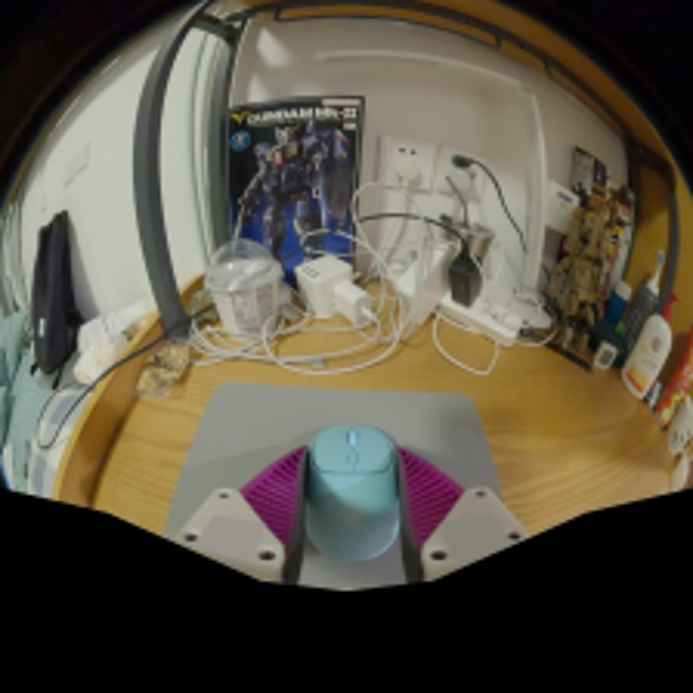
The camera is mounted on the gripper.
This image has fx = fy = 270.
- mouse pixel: (354, 490)
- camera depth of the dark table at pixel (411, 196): can't see any dark table
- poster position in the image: (301, 162)
